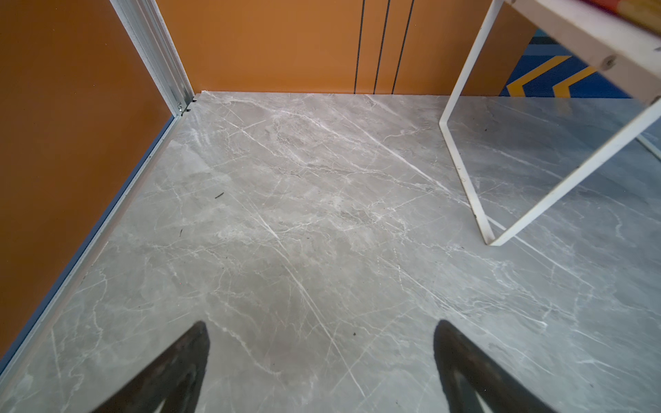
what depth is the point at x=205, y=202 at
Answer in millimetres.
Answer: 282 millimetres.
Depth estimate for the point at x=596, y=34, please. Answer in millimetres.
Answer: 152 millimetres.
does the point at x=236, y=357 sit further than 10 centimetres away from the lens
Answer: Yep.
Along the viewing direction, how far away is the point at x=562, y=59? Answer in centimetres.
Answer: 39.4 centimetres.
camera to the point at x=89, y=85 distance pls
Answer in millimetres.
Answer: 298 millimetres.
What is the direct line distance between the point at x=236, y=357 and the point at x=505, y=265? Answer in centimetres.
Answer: 26.5 centimetres.
